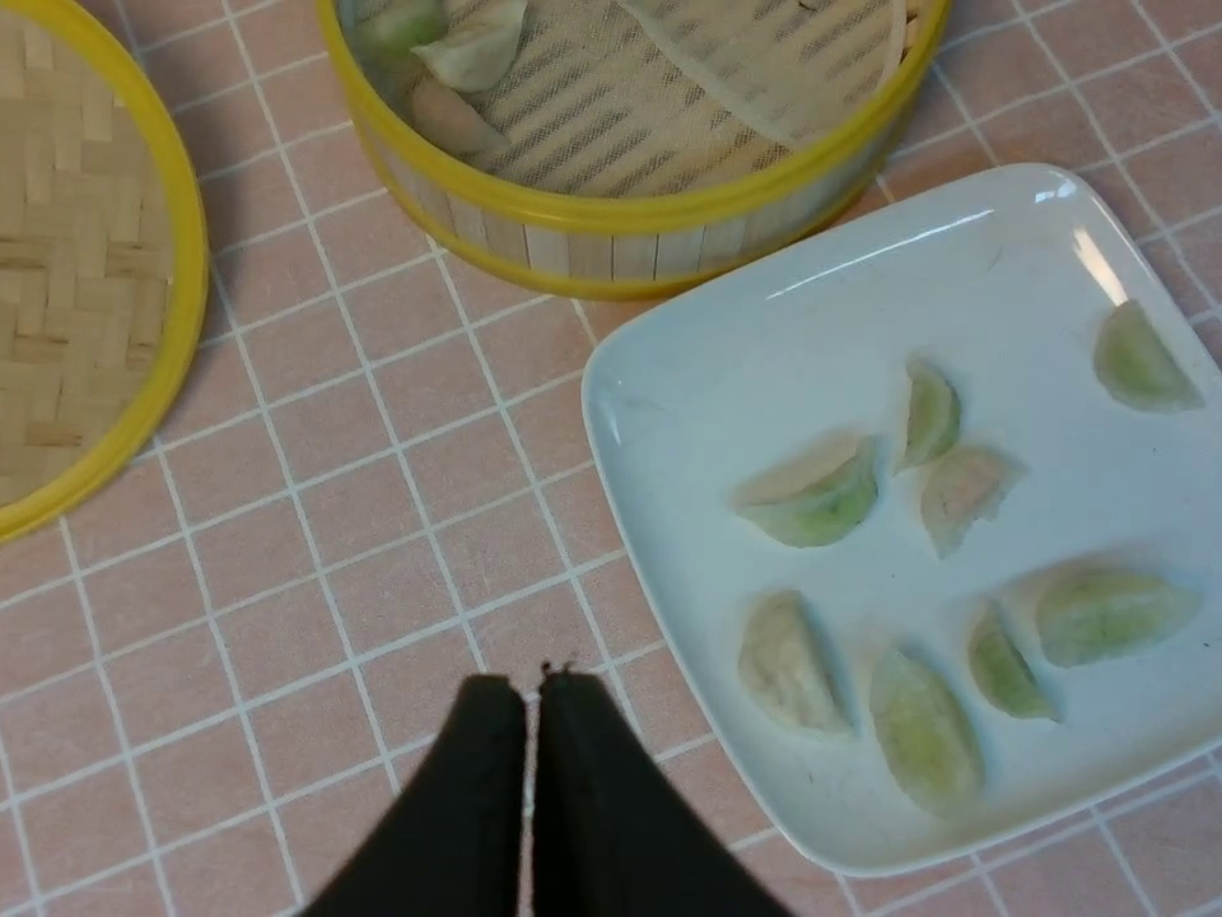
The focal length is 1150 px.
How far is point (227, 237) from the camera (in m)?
0.522
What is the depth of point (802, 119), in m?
0.481
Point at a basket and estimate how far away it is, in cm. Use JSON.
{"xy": [575, 246], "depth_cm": 45.7}
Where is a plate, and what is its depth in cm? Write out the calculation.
Position in the image: (971, 278)
Edge pixels: (829, 232), (1093, 801)
Size in pixels = √((1093 - 829)² + (801 - 232)²) = 627 px
Real size ≈ 24.0 cm
Distance = focal length · real size / size in pixels = 1150 · 24.0 / 627 = 44.0 cm
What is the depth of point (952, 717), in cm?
43.1
